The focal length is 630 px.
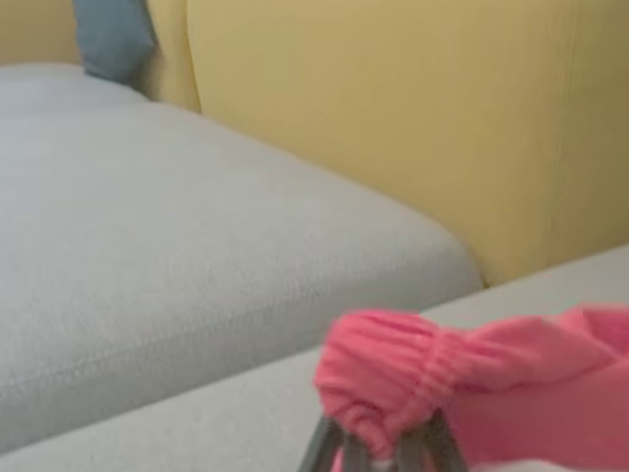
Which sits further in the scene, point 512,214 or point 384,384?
point 512,214

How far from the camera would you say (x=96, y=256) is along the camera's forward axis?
613 millimetres

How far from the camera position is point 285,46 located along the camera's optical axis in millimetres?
1085

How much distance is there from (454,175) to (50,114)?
0.94 m

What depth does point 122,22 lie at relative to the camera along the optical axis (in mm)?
1703

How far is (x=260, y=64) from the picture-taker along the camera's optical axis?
118.4cm

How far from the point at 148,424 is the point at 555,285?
0.31 m

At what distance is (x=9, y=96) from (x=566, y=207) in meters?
1.49

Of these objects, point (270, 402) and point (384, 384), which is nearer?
point (384, 384)

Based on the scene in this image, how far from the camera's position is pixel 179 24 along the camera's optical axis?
1555 mm

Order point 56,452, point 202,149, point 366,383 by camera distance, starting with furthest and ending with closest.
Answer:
point 202,149 → point 56,452 → point 366,383

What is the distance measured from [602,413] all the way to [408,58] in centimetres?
70.4

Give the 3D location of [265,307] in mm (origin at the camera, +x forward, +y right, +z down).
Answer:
(559, -43, 64)

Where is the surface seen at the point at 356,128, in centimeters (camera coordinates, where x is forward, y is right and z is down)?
(91.7, 6.0, -14.7)

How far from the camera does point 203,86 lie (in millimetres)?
1510

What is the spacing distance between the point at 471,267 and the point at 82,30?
5.094ft

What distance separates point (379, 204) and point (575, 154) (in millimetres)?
229

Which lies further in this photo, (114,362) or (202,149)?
(202,149)

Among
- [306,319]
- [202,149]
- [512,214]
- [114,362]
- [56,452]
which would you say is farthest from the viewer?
[202,149]

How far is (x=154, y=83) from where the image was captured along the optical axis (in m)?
1.79

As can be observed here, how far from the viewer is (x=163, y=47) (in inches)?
65.54

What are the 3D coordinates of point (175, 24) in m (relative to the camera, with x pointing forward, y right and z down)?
(1.576, -0.312, -0.475)

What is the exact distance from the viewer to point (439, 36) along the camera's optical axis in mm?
725
